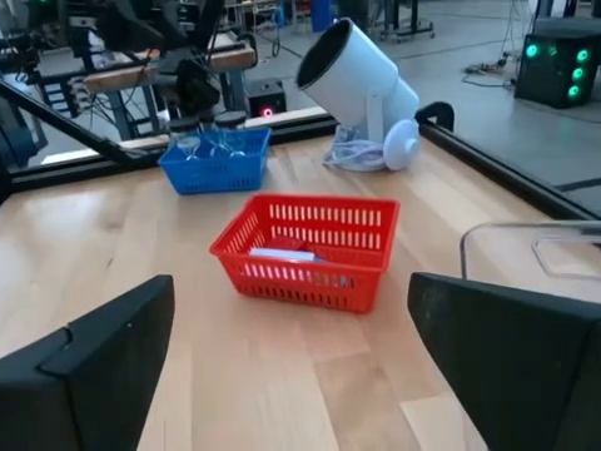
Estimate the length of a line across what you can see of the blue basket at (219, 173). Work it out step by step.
Real size ≈ 14.6 cm
Edge pixels: (162, 166), (265, 158)
Apparent size = sqrt((265 - 162)^2 + (166 - 158)^2) = 103 px
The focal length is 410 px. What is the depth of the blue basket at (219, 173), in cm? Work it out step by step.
Distance from the camera = focal length * real size / apparent size = 410 * 14.6 / 103 = 58.1 cm
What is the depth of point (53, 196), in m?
0.677
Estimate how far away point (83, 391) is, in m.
0.063
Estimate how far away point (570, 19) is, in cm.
311.3
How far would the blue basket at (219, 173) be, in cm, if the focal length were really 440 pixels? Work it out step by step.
Distance from the camera = focal length * real size / apparent size = 440 * 14.6 / 103 = 62.4 cm
